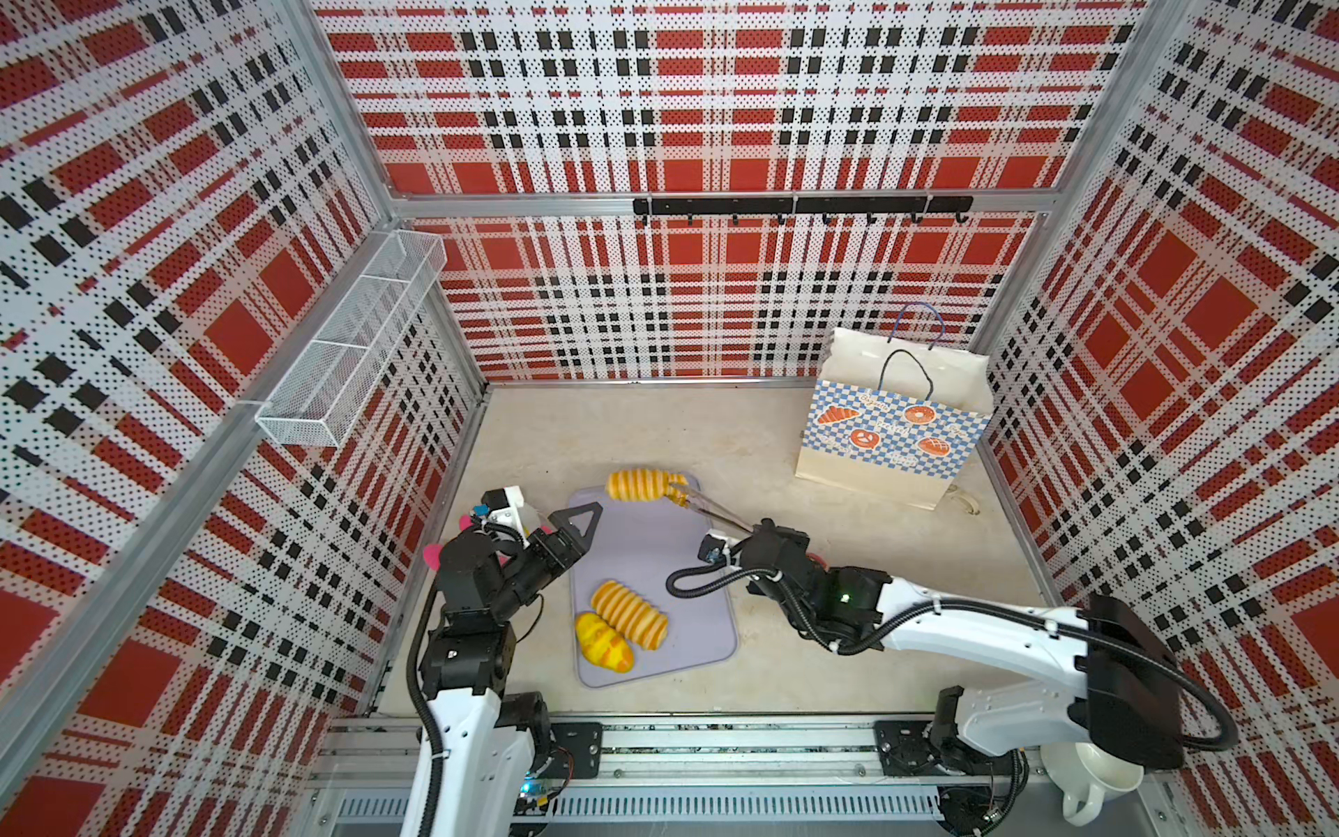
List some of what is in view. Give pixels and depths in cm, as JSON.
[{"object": "white wire mesh basket", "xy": [318, 402], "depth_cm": 69.2}, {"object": "white ceramic mug", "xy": [1088, 810], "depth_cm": 64.4}, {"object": "blue checkered paper bag", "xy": [895, 415], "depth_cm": 86.5}]
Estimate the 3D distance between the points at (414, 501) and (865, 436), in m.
0.880
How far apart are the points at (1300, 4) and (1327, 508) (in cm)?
55.4
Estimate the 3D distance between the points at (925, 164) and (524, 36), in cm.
66.4
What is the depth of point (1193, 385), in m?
0.692
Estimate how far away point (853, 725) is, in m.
0.782
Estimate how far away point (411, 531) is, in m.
0.994
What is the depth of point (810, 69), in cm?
77.1
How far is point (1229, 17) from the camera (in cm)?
64.1
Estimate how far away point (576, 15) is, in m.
0.713
